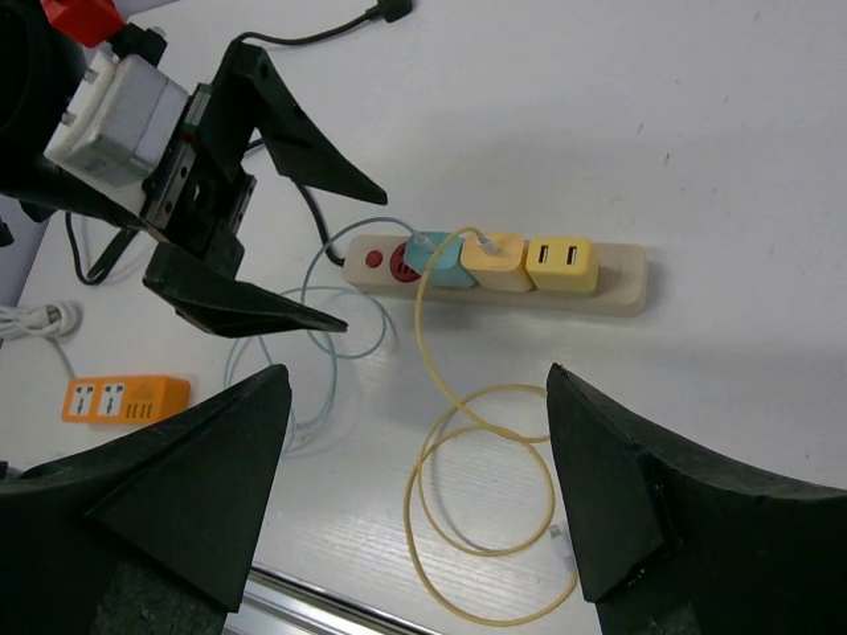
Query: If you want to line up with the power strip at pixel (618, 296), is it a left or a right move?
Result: right
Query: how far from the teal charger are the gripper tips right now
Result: 8.9 inches
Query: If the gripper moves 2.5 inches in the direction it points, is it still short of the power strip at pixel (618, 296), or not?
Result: yes
